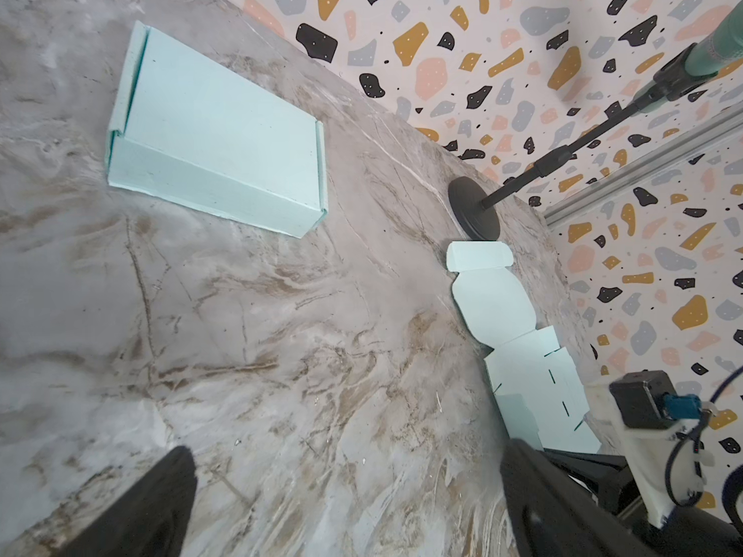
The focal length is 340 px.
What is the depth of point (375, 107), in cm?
48.8
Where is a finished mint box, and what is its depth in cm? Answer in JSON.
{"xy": [215, 146], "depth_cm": 23.8}
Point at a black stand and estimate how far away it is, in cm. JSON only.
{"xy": [471, 204], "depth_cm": 52.4}
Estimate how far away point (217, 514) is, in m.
0.194
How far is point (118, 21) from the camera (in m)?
0.277
